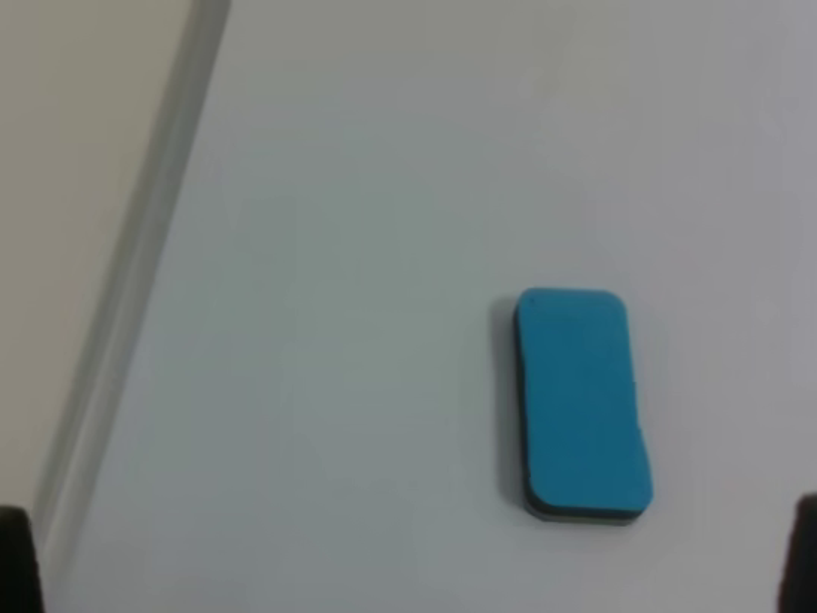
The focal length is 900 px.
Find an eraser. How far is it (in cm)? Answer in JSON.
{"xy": [582, 404], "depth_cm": 37.2}
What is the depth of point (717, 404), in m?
0.399
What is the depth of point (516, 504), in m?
0.372
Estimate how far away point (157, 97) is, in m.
0.494
